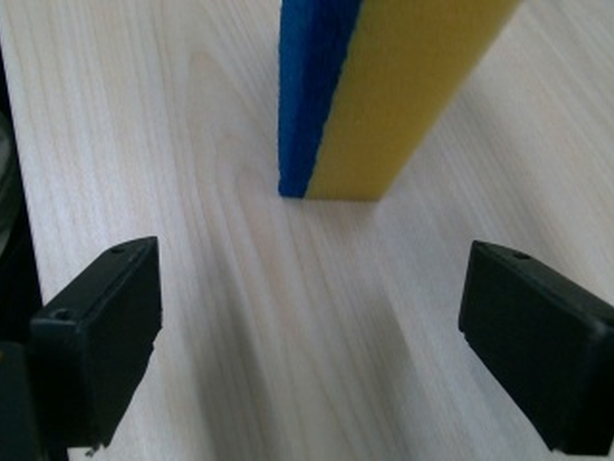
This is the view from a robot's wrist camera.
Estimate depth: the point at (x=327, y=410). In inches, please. Approximately 4.7 inches.
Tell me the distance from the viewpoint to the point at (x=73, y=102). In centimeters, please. Approximately 14.1 centimeters.
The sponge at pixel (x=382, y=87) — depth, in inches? Approximately 3.6 inches.
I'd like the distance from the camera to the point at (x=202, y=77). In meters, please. Approximately 0.149 meters.
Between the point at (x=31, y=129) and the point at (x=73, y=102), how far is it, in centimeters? Approximately 1.7 centimeters.
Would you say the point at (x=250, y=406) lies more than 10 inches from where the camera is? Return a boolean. False
